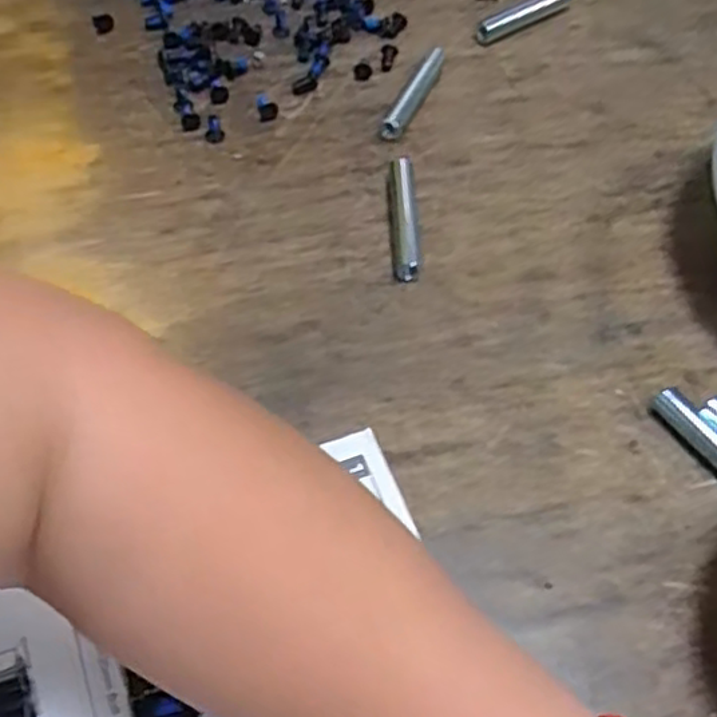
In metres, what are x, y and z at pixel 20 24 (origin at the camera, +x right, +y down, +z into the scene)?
(-0.248, -0.244, 0.618)

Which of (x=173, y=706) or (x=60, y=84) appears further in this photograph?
(x=60, y=84)

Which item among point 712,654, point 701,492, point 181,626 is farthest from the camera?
point 701,492

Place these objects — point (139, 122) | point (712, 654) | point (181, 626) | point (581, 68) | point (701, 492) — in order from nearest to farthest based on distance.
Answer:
point (181, 626) < point (712, 654) < point (701, 492) < point (139, 122) < point (581, 68)

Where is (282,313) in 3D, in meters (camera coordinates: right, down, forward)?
(-0.044, -0.026, 0.484)

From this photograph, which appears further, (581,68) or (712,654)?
(581,68)

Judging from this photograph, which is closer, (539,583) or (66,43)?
(539,583)

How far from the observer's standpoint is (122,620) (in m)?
0.239

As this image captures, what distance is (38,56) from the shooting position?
60.0cm

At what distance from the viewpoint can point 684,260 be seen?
0.526 meters

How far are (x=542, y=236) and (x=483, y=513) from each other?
0.197 m

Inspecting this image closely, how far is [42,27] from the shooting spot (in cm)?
61.6

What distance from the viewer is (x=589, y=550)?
0.413 meters

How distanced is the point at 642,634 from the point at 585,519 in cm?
6.2

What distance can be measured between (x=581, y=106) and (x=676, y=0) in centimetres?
15.5

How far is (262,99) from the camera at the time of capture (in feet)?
1.903

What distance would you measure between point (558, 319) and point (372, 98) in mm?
217

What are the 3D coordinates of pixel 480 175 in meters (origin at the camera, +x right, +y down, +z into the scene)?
(0.081, -0.120, 0.556)

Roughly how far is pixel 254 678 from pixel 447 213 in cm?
36.0

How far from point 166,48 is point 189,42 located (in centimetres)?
1.7

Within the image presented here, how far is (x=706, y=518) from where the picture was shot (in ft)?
1.393

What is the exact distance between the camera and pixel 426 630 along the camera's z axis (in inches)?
9.78

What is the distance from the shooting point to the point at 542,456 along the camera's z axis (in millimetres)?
441
